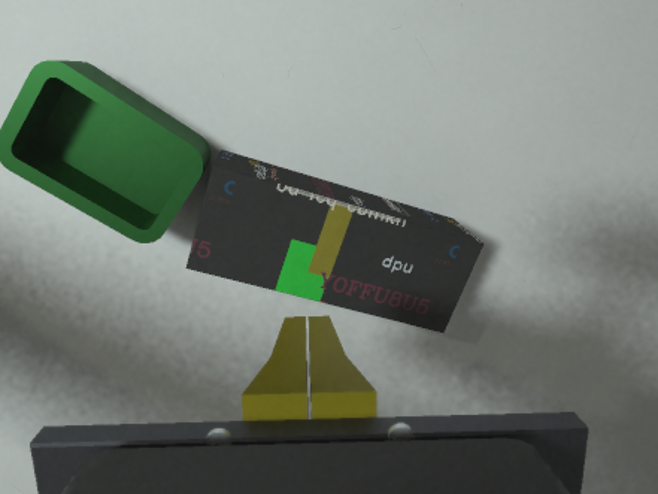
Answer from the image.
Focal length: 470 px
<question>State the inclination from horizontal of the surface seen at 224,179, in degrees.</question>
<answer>0</answer>
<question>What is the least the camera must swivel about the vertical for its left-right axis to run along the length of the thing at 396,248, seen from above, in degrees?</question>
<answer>19</answer>
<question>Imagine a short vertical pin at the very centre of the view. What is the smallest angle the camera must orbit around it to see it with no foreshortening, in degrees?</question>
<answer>68</answer>
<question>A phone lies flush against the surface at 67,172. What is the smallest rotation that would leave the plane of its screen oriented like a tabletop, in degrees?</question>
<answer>88</answer>
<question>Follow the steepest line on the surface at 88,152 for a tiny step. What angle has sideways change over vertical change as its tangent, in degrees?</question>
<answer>90</answer>
